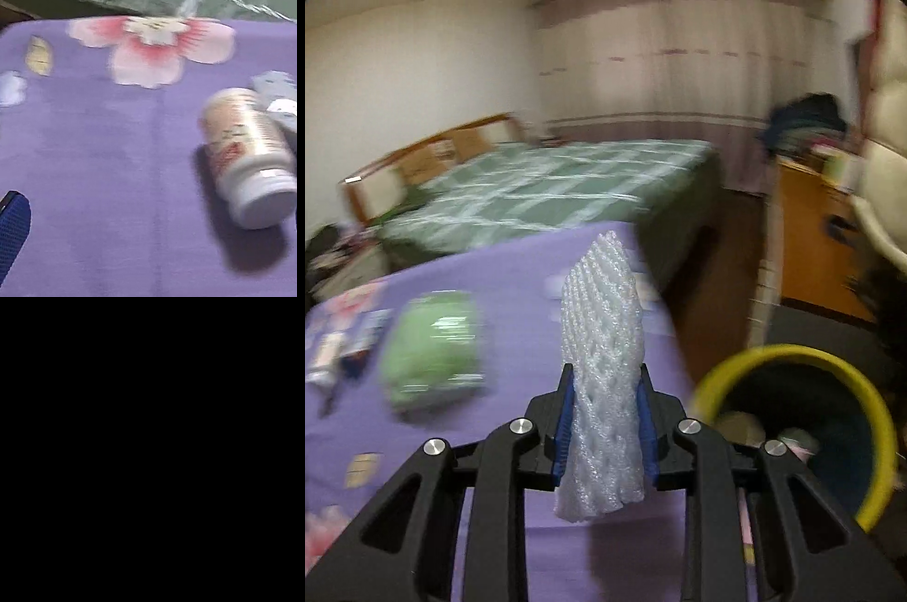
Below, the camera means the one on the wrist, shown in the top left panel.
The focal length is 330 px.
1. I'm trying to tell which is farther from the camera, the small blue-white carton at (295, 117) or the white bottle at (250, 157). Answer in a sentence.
In this photo, of the small blue-white carton at (295, 117) and the white bottle at (250, 157), the more distant one is the small blue-white carton.
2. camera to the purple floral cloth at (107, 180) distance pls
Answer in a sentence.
In camera coordinates, the purple floral cloth at (107, 180) has a depth of 21.2cm.
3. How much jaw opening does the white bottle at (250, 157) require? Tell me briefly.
The white bottle at (250, 157) measures 4.9cm across.
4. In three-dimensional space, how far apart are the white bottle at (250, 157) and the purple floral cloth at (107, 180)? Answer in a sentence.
The estimated distance from the purple floral cloth at (107, 180) to the white bottle at (250, 157) is 9.4cm.
